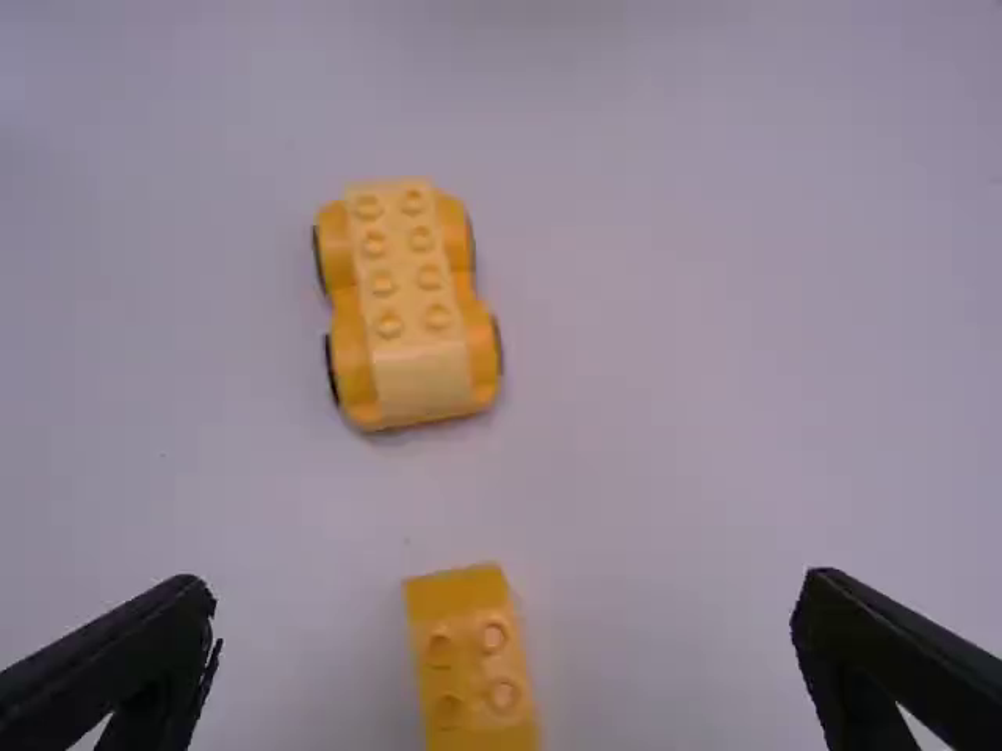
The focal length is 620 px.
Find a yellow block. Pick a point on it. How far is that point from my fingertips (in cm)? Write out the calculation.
Where the fingertips would meet: pixel (507, 607), depth ≈ 9.5 cm
Yellow block: pixel (472, 665), depth ≈ 17.7 cm
Forward = object depth - fingertip depth = 17.7 - 9.5 = 8.2 cm
Right of the fingertips ≈ -1.0 cm
Down from the fingertips ≈ 4.7 cm
Straight-line distance = √(forward² + right² + down²) = √(8.2² + (-1.0)² + 4.7²) = 9.5 cm
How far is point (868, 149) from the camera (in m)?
0.33
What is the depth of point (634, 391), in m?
0.25
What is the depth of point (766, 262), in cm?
28.4
